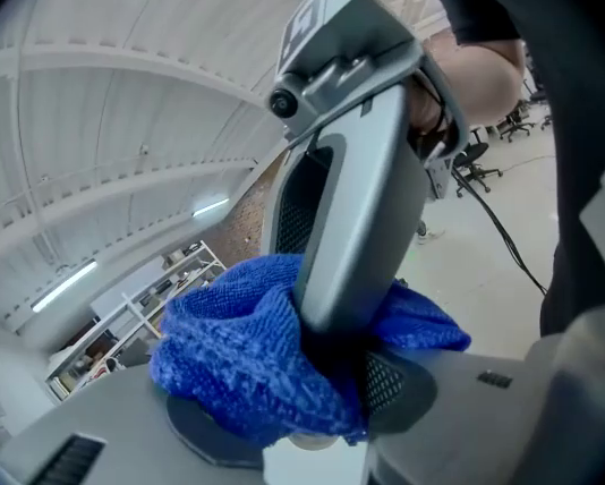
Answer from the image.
> Estimate how far from the lens the spot at pixel [169, 180] is.
2.10 meters
> Estimate how far from the lens the spot at pixel [245, 250] is.
5.55 meters
> Estimate how far from the lens the spot at pixel [227, 223] is.
5.36 meters
> Estimate how far from the lens the spot at pixel [230, 198] is.
4.94 meters
> Estimate how far from the lens the spot at pixel [148, 178] is.
1.78 meters
